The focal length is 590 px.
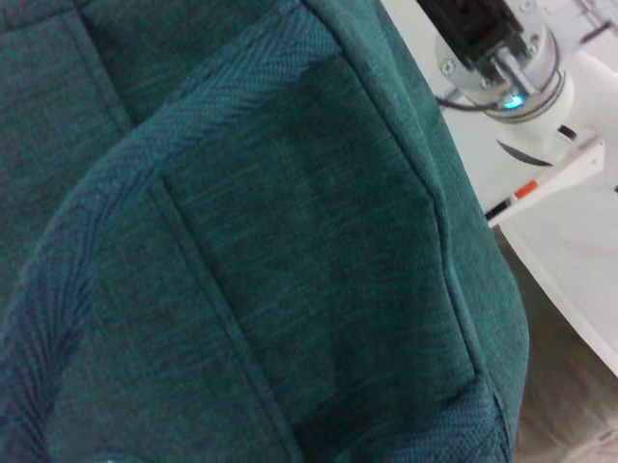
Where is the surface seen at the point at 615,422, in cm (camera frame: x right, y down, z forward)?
(44.6, 26.8, 84.6)

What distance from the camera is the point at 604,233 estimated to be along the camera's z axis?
0.874m

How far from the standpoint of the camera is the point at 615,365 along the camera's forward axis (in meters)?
0.783

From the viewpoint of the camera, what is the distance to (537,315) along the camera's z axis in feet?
2.971

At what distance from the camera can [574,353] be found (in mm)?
874

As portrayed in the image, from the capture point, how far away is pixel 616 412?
840 millimetres

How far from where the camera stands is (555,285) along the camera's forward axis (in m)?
0.867

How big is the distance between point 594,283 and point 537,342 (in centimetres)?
12.5

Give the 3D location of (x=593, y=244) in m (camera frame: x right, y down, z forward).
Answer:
(0.428, 0.015, 0.874)

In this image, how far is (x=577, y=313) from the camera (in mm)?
832

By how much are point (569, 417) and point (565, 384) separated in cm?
4.6

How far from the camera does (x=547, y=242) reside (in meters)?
0.911

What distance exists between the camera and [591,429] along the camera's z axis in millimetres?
857

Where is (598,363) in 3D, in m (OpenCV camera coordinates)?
(0.426, 0.186, 0.857)
